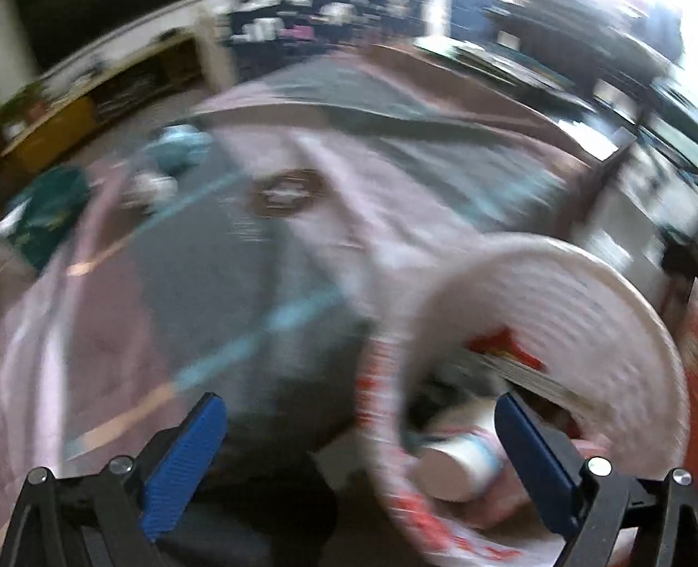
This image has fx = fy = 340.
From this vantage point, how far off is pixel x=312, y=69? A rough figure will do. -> 56 cm
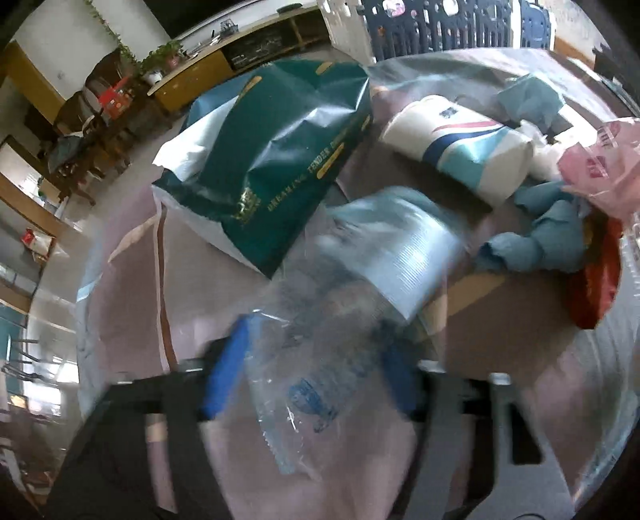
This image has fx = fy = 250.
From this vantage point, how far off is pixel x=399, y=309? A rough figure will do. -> 9 cm
